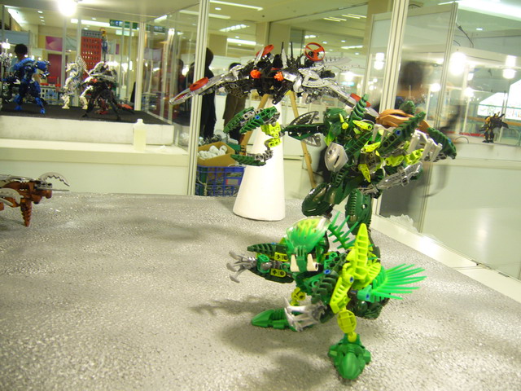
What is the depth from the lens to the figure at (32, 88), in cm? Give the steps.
Edges: (24, 57), (20, 109)
Actual size across the line of sight ~ 23.7 cm
Size in the image = sqrt((24 - 20)**2 + (109 - 57)**2) = 52 px
Focal length ~ 530 px
Depth = focal length * actual size / size in the image = 530 * 23.7 / 52 = 241.6 cm
